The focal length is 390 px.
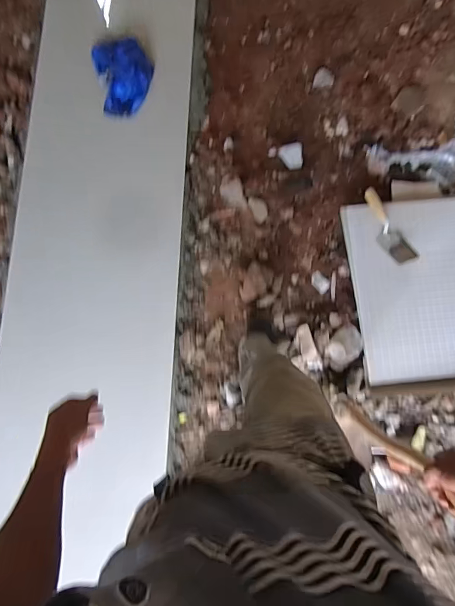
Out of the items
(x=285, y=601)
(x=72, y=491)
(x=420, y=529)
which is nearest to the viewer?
(x=285, y=601)

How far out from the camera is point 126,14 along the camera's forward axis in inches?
55.49

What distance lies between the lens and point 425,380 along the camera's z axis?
1260 millimetres

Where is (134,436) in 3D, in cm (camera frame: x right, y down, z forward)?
(-36.0, 51.9, 151.8)

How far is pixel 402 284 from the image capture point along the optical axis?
1.25 metres

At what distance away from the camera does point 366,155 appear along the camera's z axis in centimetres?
138.7

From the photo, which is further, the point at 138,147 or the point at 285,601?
the point at 138,147

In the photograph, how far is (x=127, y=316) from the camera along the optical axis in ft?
4.98

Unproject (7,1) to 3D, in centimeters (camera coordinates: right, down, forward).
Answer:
(-82.2, -112.8, 148.5)

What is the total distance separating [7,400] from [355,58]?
1.73 meters

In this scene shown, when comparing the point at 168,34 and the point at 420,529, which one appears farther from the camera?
the point at 168,34

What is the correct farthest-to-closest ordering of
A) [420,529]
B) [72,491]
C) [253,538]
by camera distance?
[72,491] > [420,529] > [253,538]

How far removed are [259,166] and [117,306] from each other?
0.75m

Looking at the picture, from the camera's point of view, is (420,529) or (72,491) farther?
(72,491)

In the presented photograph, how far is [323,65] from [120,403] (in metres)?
1.49

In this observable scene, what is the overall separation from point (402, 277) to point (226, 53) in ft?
3.40

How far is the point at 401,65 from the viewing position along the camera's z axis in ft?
4.71

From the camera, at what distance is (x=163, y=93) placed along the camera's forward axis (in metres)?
1.41

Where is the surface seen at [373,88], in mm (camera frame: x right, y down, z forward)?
(541, -795, 1446)

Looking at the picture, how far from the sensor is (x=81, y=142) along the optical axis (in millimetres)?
1381

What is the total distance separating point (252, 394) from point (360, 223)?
2.541ft

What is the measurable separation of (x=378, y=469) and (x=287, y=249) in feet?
2.54

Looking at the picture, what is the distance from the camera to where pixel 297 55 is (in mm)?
1466
